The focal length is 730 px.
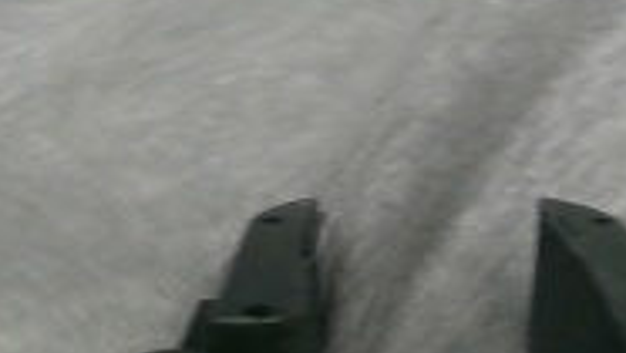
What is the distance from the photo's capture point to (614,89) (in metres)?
0.127

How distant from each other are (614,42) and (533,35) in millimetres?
15

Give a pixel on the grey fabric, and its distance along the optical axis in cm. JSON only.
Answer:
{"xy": [62, 68], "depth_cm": 13.9}

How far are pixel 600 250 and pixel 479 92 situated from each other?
0.053 metres

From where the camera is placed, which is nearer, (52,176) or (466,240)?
(466,240)

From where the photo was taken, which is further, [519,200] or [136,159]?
[136,159]

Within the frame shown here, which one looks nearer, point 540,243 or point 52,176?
point 540,243

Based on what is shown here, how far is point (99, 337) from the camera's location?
11.5 cm

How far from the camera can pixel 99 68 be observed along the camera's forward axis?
5.46 inches

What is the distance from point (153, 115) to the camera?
5.24 inches

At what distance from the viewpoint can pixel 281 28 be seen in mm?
139

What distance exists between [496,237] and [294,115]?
4.5 cm

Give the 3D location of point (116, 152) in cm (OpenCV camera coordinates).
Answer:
(-3.4, -0.4, 13.0)

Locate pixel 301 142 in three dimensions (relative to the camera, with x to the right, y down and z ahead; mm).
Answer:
(-2, -6, 127)

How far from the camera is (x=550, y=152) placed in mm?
120

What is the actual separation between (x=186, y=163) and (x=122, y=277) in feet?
0.073

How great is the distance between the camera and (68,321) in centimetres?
11.7

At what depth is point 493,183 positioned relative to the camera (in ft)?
0.386
